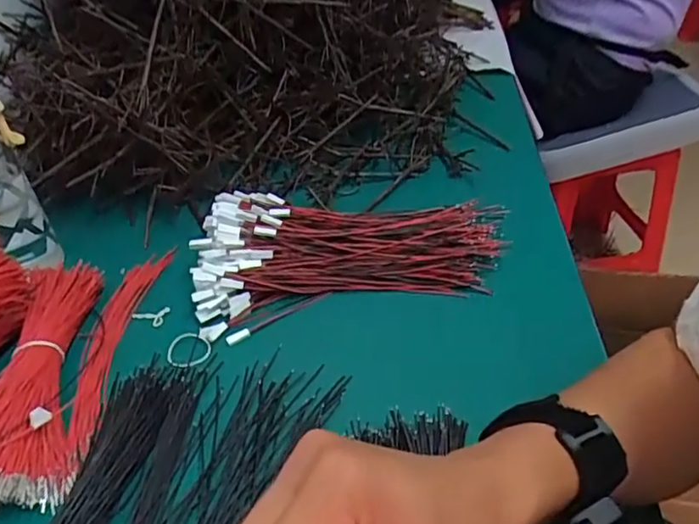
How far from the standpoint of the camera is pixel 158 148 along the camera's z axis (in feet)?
1.876

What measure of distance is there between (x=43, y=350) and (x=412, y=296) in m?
0.303

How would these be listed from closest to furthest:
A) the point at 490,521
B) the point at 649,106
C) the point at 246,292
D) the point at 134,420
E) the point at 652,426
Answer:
1. the point at 490,521
2. the point at 652,426
3. the point at 134,420
4. the point at 246,292
5. the point at 649,106

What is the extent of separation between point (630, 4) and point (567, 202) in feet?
1.600

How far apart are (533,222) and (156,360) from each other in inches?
14.32

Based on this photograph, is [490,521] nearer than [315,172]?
Yes

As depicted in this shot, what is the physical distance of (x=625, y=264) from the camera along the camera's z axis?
142.9 cm

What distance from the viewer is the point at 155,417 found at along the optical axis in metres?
0.419

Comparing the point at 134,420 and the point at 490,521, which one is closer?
the point at 490,521

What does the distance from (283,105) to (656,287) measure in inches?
32.80

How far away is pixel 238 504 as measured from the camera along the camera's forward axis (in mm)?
372

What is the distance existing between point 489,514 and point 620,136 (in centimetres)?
118.1

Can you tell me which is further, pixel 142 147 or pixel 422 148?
pixel 422 148

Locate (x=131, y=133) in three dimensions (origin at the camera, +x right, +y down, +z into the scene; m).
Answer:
(-0.208, -0.123, 0.554)

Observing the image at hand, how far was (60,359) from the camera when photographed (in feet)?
1.486

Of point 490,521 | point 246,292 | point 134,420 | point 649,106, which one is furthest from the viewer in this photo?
point 649,106

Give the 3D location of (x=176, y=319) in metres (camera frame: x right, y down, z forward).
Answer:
(-0.148, 0.049, 0.499)

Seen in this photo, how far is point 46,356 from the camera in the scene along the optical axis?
1.456 ft

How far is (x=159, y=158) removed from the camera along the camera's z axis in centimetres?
57.5

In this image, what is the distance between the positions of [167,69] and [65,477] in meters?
0.371

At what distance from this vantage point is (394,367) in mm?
523

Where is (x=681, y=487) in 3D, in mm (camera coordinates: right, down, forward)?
(189, 129, 345)

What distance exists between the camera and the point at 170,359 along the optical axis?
467mm
